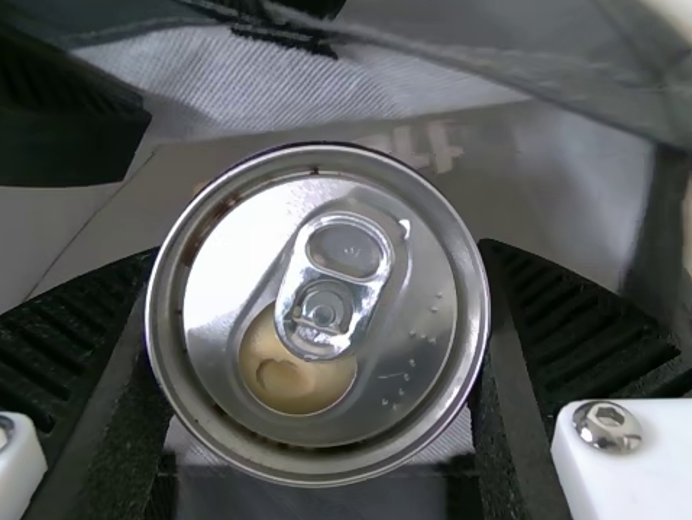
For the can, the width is 5.5 centimeters.
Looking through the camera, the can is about 8.9 centimeters away.
